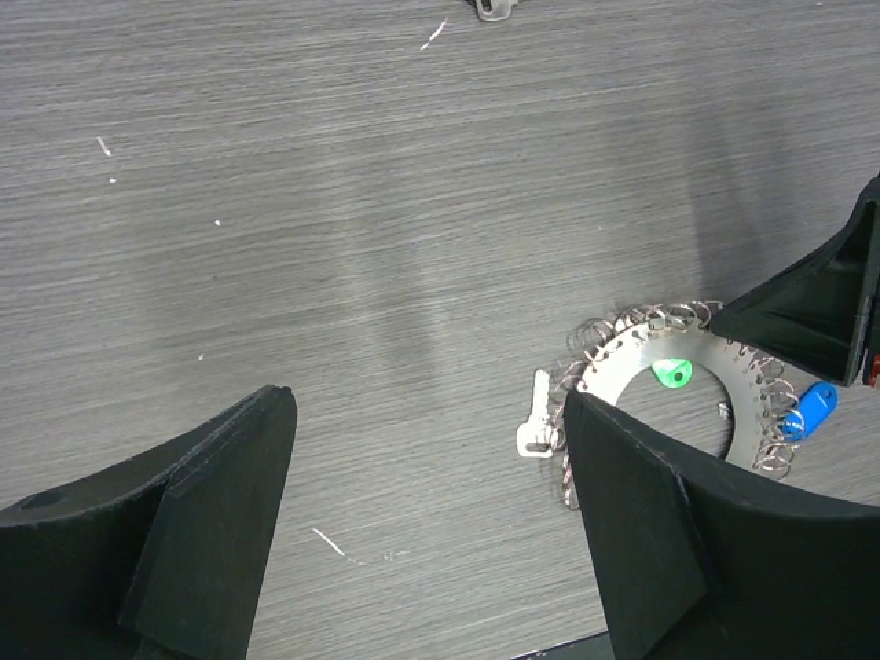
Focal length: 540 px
what's the x/y/z offset of the green-capped key from the fingertips in cm? camera axes: x right, y down, z forward
(14.8, 0.6, 18.4)

camera frame (x right, y down, z forward): where is the blue tag relative to the fingertip point, in cm?
(24.9, 2.9, 19.9)

